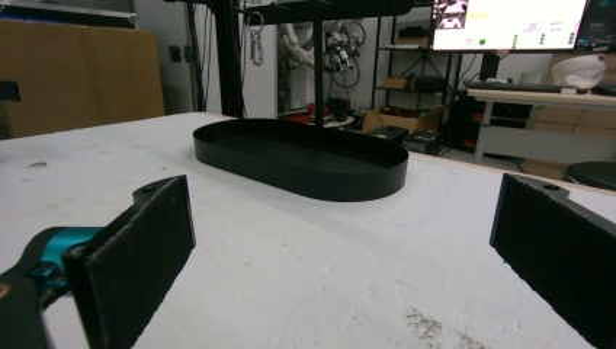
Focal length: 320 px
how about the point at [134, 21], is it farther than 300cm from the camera No.
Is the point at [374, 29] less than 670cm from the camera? Yes.
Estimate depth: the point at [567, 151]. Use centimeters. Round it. ~150cm.
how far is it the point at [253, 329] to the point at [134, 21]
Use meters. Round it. ~2.06m.
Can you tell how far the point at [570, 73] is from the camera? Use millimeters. ~1335mm.
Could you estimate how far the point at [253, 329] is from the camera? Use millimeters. ~163mm.
